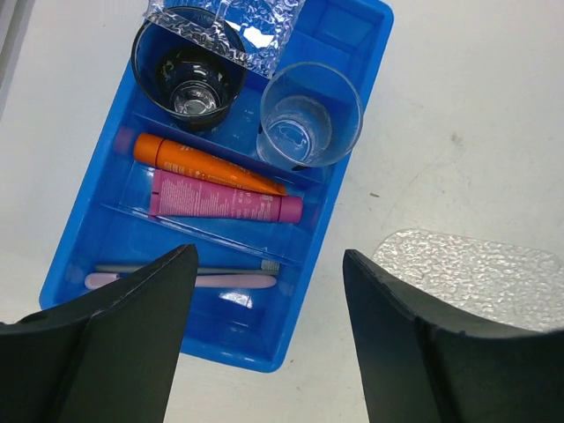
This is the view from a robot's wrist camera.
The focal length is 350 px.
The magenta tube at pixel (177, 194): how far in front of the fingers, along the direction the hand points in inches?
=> 5.8
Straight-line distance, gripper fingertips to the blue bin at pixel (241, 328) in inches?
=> 9.2
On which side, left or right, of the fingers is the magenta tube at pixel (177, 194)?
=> left
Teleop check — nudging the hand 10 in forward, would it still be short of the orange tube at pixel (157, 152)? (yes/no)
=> no
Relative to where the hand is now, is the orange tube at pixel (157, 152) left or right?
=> left
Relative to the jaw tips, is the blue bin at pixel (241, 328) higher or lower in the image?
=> lower
